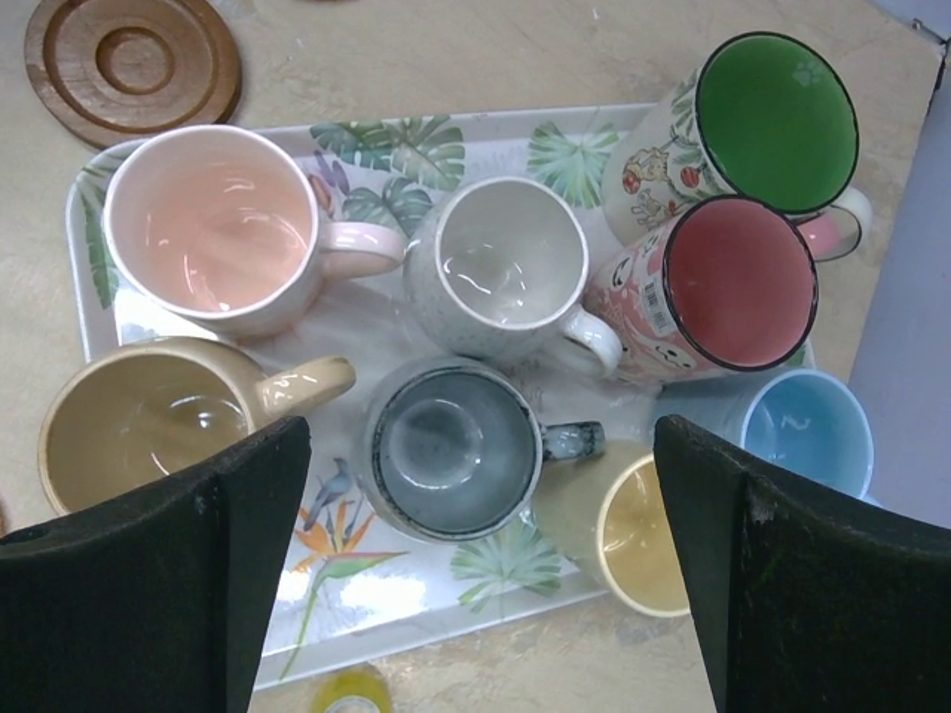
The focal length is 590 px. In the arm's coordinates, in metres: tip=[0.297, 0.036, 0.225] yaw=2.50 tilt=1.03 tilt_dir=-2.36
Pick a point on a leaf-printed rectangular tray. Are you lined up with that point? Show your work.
Leaf-printed rectangular tray: at (364, 593)
Going straight down, the gripper lands at: (407, 431)
Offset right in the image ≈ -0.023 m
Offset up in the image ≈ -0.093 m
Image right, in the arm's axes = (cos(yaw), sin(yaw)) = (cos(2.50), sin(2.50)) = (-0.801, 0.598)
Image up, in the arm's axes = (-sin(yaw), cos(yaw)) = (-0.598, -0.801)
Move = offset right × image right + offset up × image up = -0.023 × (-0.801, 0.598) + (-0.093) × (-0.598, -0.801) = (0.074, 0.061) m
Goal = tip + move = (0.297, 0.036) + (0.074, 0.061) = (0.371, 0.097) m
Distance to move = √(0.074² + 0.061²) = 0.096 m
Lined up (within 0.02 m)? 0.096 ≥ 0.02, so no
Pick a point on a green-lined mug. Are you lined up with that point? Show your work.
Green-lined mug: at (761, 125)
Going straight down, the gripper lands at: (407, 431)
Offset right in the image ≈ 0.209 m
Offset up in the image ≈ 0.185 m
Image right, in the arm's axes = (cos(yaw), sin(yaw)) = (cos(2.50), sin(2.50)) = (-0.801, 0.598)
Image up, in the arm's axes = (-sin(yaw), cos(yaw)) = (-0.598, -0.801)
Move = offset right × image right + offset up × image up = 0.209 × (-0.801, 0.598) + 0.185 × (-0.598, -0.801) = (-0.278, -0.023) m
Goal = tip + move = (0.297, 0.036) + (-0.278, -0.023) = (0.019, 0.013) m
Distance to move = √((-0.278)² + (-0.023)²) = 0.279 m
Lined up (within 0.02 m)? 0.279 ≥ 0.02, so no
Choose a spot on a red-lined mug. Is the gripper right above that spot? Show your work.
Red-lined mug: at (711, 296)
Going straight down, the gripper lands at: (407, 431)
Offset right in the image ≈ 0.174 m
Offset up in the image ≈ 0.079 m
Image right, in the arm's axes = (cos(yaw), sin(yaw)) = (cos(2.50), sin(2.50)) = (-0.801, 0.598)
Image up, in the arm's axes = (-sin(yaw), cos(yaw)) = (-0.598, -0.801)
Move = offset right × image right + offset up × image up = 0.174 × (-0.801, 0.598) + 0.079 × (-0.598, -0.801) = (-0.187, 0.041) m
Goal = tip + move = (0.297, 0.036) + (-0.187, 0.041) = (0.110, 0.077) m
Distance to move = √((-0.187)² + 0.041²) = 0.191 m
Lined up (within 0.02 m)? 0.191 ≥ 0.02, so no
